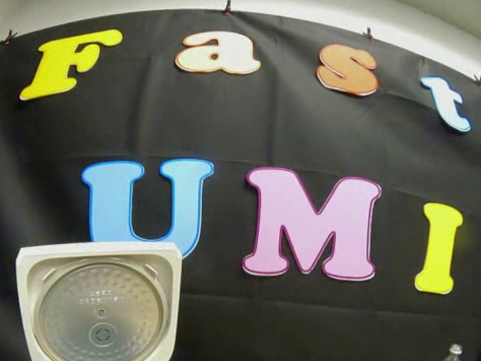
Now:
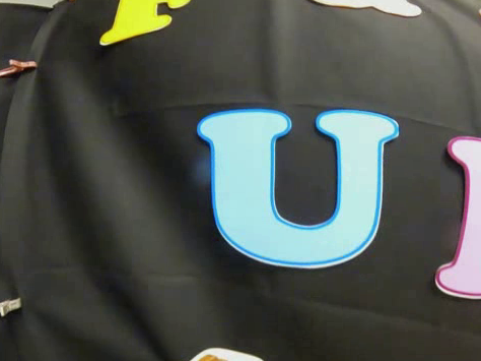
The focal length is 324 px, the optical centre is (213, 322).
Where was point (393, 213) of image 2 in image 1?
[211, 224]
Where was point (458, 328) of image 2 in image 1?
[269, 299]
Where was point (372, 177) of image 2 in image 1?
[194, 203]
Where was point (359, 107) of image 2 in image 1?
[189, 156]
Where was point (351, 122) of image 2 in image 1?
[182, 167]
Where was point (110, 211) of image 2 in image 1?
[15, 235]
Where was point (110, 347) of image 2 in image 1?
[12, 346]
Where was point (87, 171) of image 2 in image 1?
out of view
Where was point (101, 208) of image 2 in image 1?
[9, 234]
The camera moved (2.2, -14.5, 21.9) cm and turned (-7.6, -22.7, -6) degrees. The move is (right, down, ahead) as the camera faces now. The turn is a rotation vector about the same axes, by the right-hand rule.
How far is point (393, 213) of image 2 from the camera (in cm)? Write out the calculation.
Same point in image 1: (211, 224)
Lens distortion: too large to triangulate
Depth ~ 40.6 cm
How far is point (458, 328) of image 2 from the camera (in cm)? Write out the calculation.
Same point in image 1: (269, 299)
Lens distortion: too large to triangulate
Depth ~ 42.8 cm
